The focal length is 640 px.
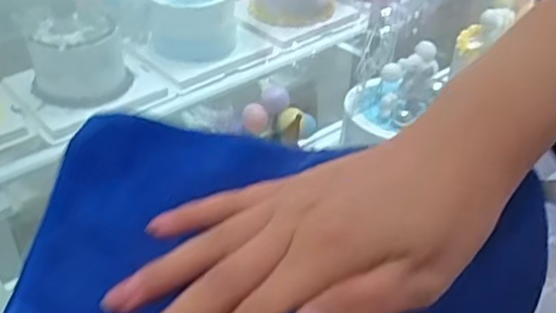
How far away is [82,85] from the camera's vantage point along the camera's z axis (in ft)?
3.436

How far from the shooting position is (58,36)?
3.384ft

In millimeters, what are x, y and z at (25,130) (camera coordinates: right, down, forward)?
(-404, -42, 1006)

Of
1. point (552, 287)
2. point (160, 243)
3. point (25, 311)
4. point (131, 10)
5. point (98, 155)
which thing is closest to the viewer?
point (25, 311)

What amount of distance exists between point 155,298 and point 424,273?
9.9 cm

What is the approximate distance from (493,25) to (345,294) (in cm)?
79.2

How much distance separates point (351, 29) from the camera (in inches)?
50.06

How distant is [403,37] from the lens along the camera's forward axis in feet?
3.564

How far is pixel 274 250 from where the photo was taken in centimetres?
23.1

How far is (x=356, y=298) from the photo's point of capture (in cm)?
22.3

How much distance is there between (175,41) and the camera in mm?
1212

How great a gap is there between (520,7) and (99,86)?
0.668 m

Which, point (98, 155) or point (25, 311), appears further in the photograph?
point (98, 155)

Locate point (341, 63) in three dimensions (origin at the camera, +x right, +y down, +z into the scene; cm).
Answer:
(12.3, -18.0, 125.2)

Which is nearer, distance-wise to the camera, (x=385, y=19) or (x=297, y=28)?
(x=385, y=19)

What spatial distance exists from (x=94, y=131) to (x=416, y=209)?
157 millimetres

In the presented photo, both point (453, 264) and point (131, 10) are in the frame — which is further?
point (131, 10)

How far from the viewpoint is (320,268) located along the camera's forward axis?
22.2 cm

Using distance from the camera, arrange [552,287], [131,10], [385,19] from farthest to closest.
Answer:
[552,287]
[131,10]
[385,19]

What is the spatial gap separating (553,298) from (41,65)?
4.228 feet

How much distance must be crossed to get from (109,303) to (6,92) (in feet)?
3.172

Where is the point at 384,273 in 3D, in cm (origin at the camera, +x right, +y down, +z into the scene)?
(3.7, 4.1, 22.5)

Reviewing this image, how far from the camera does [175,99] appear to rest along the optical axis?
3.559 feet
